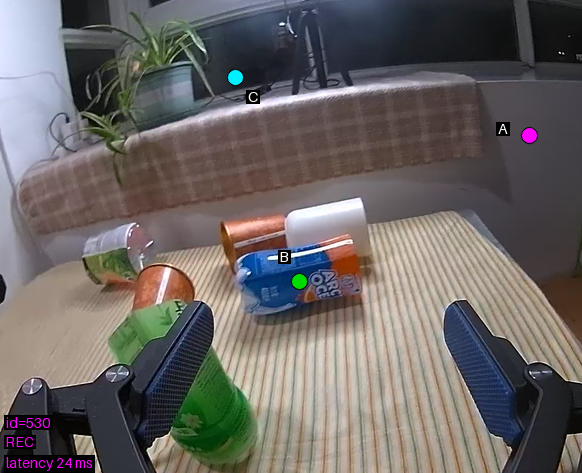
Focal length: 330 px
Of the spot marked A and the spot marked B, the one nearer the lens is the spot marked B.
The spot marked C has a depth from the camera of 47.2 in.
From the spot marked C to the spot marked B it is 44.1 in.
